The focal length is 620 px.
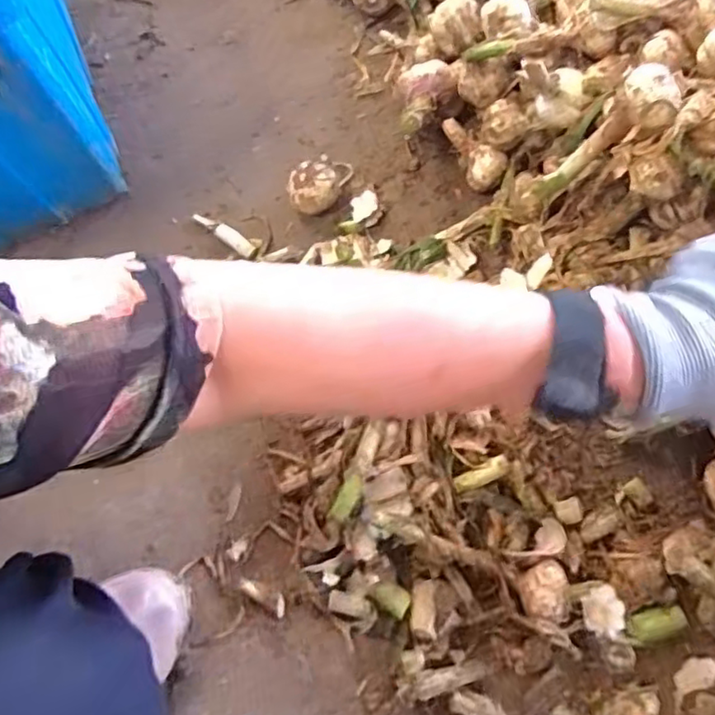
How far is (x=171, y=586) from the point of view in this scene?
50.8 centimetres

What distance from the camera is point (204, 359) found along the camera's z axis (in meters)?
0.245

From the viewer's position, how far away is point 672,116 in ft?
1.309

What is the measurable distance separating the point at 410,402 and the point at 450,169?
16.41 inches

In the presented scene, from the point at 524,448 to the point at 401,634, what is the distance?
0.531 feet

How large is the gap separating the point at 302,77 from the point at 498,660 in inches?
23.87

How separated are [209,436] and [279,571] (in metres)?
0.124

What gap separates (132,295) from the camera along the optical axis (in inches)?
8.81

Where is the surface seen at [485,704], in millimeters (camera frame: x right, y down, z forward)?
(91, 231, 471)

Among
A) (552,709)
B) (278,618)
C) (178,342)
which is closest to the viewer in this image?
(178,342)

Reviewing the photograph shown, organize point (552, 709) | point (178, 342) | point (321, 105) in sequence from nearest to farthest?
point (178, 342), point (552, 709), point (321, 105)

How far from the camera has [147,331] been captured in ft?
0.741

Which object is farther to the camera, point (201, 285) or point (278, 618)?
point (278, 618)

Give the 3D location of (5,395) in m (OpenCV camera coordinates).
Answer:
(-0.099, 0.008, 0.191)

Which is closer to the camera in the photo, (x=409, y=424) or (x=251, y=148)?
(x=409, y=424)

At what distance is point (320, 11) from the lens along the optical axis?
737 millimetres

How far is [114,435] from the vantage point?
0.237 m

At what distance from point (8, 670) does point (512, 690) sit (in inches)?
15.06

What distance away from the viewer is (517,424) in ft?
1.679

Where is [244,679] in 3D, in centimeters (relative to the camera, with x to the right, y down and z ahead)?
(-7.8, 22.5, 51.3)

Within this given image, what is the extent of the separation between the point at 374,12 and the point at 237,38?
6.98 inches

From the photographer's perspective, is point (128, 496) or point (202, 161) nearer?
point (128, 496)

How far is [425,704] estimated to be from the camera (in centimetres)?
48.9
